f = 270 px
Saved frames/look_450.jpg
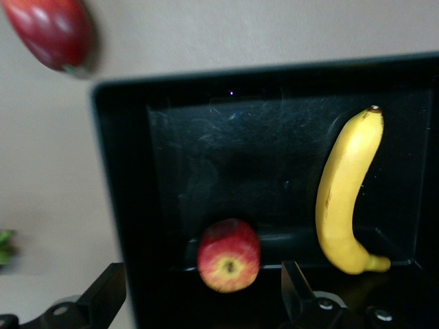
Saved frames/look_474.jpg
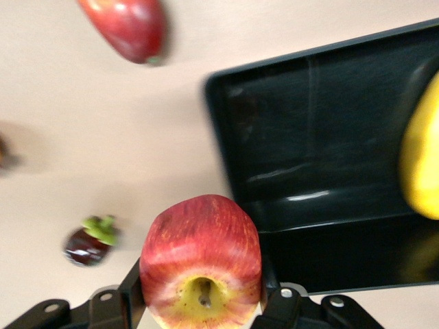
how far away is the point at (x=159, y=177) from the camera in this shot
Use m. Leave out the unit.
0.348
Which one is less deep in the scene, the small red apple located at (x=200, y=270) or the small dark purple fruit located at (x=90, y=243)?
small red apple
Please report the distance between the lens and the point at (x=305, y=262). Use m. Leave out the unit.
0.311
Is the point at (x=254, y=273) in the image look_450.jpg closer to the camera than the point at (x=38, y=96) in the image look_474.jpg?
Yep.
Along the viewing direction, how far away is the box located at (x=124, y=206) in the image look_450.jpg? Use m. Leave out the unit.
0.233
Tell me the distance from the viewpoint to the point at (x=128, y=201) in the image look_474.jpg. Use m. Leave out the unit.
0.368
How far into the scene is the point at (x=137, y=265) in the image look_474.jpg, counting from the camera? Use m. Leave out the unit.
0.142
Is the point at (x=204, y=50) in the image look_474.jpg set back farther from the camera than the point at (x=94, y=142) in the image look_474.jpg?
Nope.
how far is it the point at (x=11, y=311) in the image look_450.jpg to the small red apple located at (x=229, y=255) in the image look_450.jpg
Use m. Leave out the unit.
0.347
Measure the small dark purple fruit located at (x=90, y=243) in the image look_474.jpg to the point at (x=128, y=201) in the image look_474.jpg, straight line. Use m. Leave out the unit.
0.071
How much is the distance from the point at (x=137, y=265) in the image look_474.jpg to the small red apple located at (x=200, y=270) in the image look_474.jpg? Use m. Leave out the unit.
0.040
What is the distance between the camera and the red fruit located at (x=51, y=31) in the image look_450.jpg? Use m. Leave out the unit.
0.229
